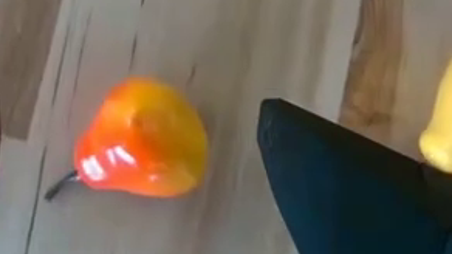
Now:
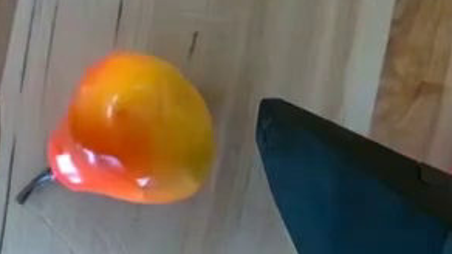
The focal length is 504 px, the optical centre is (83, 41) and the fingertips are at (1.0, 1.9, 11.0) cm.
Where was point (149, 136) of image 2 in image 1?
[159, 143]
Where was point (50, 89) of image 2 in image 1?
[76, 106]
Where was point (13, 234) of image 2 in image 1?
[40, 227]
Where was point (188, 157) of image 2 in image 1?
[188, 161]
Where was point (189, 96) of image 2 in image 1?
[189, 114]
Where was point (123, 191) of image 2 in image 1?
[136, 187]
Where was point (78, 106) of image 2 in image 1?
[101, 118]
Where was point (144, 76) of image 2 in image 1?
[155, 95]
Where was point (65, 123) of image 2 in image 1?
[90, 133]
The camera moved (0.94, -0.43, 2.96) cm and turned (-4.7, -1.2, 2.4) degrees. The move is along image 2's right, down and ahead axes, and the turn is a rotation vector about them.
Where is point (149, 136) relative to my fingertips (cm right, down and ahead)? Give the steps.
Match in image 1: (159, 143)
Lens distortion: small
Without the rotation = (159, 143) rotated by (4.7, 1.2, -2.4) degrees = (172, 97)
Parallax in y = 97 − 136 = -39 px
Pixels from centre = 97 − 41 = 56 px
Depth = (focal length × move down − pixels from centre × move ahead) ÷ parallax = (504 × (-0.43) − 56 × 2.96) ÷ (-39) = (-216.72 − 165.76) ÷ (-39) = -382.48 ÷ (-39) = 9.8 cm
Right of the camera = (x − centre x) × depth ÷ focal length = (149 − 83) × 9.8 ÷ 504 = 1.3 cm
Down from the camera = (y − centre y) × depth ÷ focal length = (136 − 41) × 9.8 ÷ 504 = 1.8 cm
From the fingertips = (right, down, depth) − fingertips = (1.3, 1.8, 9.8) − (1.0, 1.9, 11.0) = (0.3, -0.1, -1.2) cm
Between the fingers? yes
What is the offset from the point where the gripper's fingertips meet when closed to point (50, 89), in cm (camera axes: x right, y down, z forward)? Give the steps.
Match in image 1: (76, 106)
Lens distortion: small
Without the rotation = (76, 106) rotated by (4.7, 1.2, -2.4) degrees = (88, 64)
Parallax in x = 88 − 50 = 38 px
Pixels from centre = 88 − 83 = 5 px
Depth = (focal length × move right − pixels from centre × move ahead) ÷ parallax = (504 × 0.94 − 5 × 2.96) ÷ 38 = (473.76 − 14.8) ÷ 38 = 458.96 ÷ 38 = 12.1 cm
Right of the camera = (x − centre x) × depth ÷ focal length = (50 − 83) × 12.1 ÷ 504 = -0.8 cm
Down from the camera = (y − centre y) × depth ÷ focal length = (89 − 41) × 12.1 ÷ 504 = 1.2 cm
From the fingertips = (right, down, depth) − fingertips = (-0.8, 1.2, 12.1) − (1.0, 1.9, 11.0) = (-1.8, -0.7, 1.1) cm
Between the fingers? maybe
